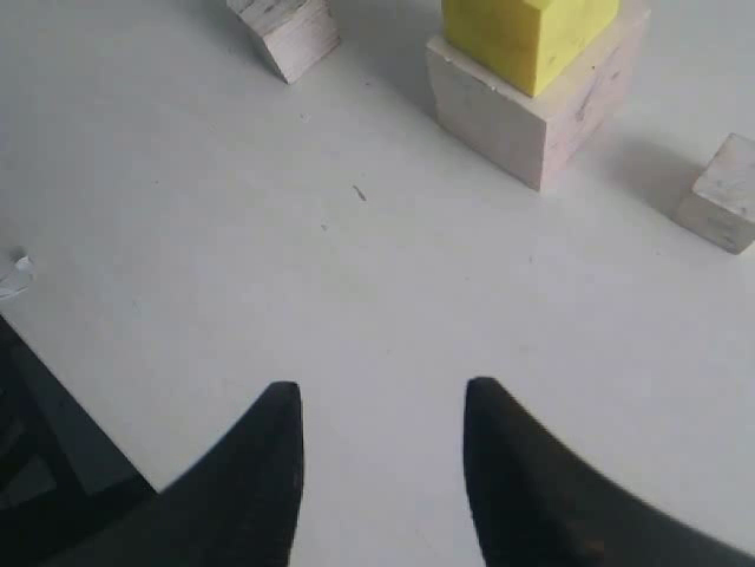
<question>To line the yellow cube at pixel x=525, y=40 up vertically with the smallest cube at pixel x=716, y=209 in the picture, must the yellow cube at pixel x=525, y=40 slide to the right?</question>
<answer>yes</answer>
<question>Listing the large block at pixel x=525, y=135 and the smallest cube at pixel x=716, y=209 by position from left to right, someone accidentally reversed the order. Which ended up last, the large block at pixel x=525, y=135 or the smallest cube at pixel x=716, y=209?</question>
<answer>the large block</answer>
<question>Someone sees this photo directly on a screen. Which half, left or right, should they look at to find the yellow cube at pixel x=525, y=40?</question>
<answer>right</answer>
